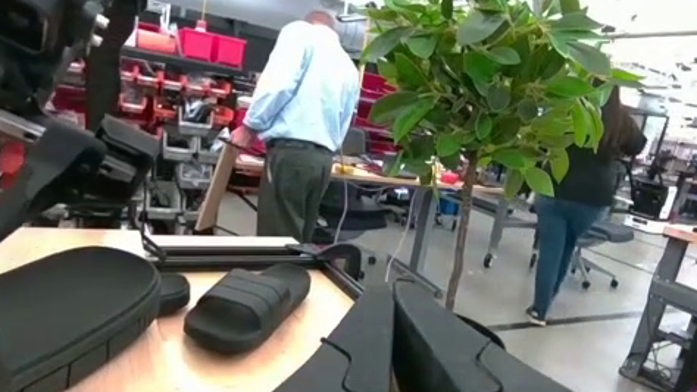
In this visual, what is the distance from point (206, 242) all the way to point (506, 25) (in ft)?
2.184

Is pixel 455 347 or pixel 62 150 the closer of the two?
pixel 455 347

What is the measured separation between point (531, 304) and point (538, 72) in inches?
124.01

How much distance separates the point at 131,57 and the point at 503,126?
2.062 meters

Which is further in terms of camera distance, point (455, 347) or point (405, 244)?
point (405, 244)

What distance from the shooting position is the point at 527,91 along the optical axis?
355 mm

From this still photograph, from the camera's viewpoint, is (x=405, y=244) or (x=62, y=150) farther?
(x=405, y=244)

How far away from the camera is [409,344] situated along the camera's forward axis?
82mm

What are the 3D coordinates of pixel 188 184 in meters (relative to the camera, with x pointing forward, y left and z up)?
(2.244, 0.757, 0.054)

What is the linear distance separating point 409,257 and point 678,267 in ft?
5.288

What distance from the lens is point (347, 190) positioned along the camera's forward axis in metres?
2.938

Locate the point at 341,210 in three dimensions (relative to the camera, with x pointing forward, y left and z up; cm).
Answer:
(294.3, 4.1, -9.5)

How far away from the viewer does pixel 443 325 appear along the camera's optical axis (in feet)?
0.258

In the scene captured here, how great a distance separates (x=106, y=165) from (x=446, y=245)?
12.834 ft

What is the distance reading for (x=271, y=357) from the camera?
0.544 m

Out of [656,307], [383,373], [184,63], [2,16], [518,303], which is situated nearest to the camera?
[383,373]

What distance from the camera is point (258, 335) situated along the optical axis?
0.541 m

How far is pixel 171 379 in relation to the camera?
47.2cm

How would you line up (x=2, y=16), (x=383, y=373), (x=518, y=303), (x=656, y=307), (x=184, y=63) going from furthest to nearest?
(x=518, y=303) → (x=656, y=307) → (x=184, y=63) → (x=2, y=16) → (x=383, y=373)

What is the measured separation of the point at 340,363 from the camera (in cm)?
6.5

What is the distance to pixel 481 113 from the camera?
364 millimetres

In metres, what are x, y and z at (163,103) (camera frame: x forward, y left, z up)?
(2.175, 0.844, 0.422)

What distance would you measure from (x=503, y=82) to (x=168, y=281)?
0.493 meters
